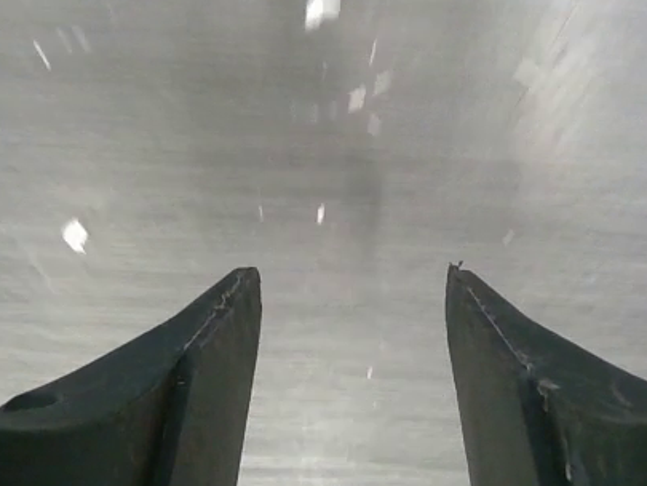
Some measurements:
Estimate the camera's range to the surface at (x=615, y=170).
About 19.0 centimetres.

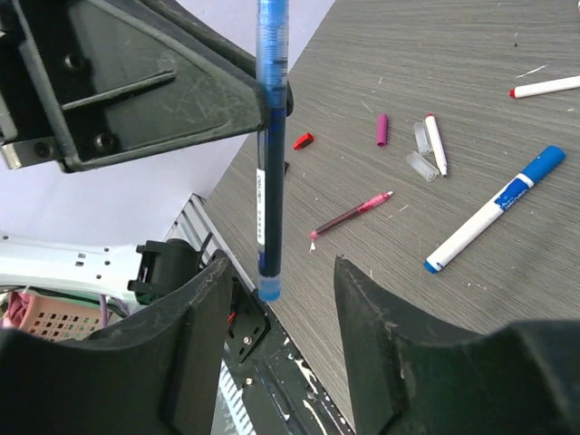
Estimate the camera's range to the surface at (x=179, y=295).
About 10.2 centimetres.

